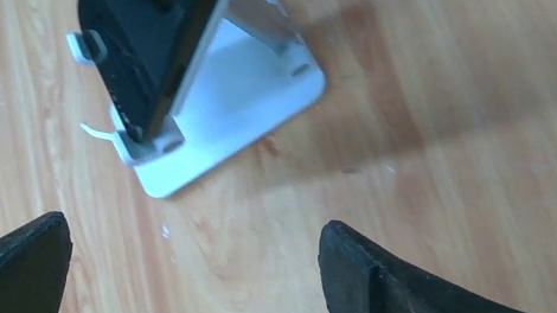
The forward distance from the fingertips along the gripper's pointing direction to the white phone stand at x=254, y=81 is 115 mm.
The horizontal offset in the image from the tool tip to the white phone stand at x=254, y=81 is 26 mm right.
